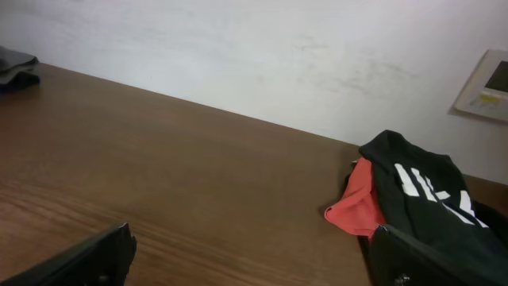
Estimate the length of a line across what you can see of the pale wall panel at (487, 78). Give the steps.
Physical size ≈ 13.1 cm
Edge pixels: (479, 115), (494, 49)
Apparent size = √((494 - 479)² + (115 - 49)²) = 68 px
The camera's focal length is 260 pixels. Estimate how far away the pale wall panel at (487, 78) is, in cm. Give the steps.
Distance from the camera = focal length · physical size / apparent size = 260 · 13.1 / 68 = 50.1 cm
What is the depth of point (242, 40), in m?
0.560
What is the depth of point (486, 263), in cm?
30.8
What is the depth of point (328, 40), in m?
0.528
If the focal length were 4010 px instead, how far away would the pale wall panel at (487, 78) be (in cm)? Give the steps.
Distance from the camera = focal length · physical size / apparent size = 4010 · 13.1 / 68 = 772.5 cm
